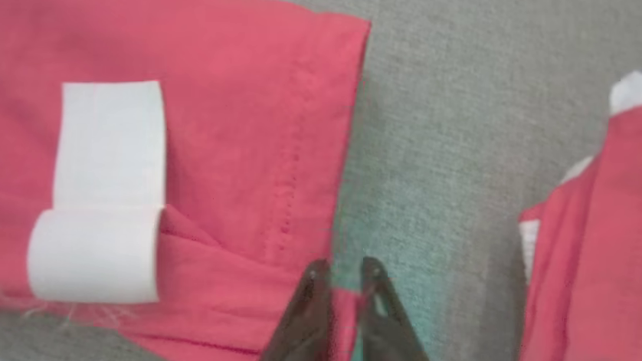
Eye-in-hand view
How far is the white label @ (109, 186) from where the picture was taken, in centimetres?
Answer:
Estimated at 10.7 cm.
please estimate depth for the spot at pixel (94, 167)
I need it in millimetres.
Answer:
Estimated at 109 mm.
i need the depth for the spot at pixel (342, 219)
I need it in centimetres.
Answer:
Roughly 12.0 cm.
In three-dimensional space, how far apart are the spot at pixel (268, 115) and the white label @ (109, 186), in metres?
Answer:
Just about 0.048 m.
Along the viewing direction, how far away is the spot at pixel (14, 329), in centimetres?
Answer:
Somewhere near 10.1 cm.
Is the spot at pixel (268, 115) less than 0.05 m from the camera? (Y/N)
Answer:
N
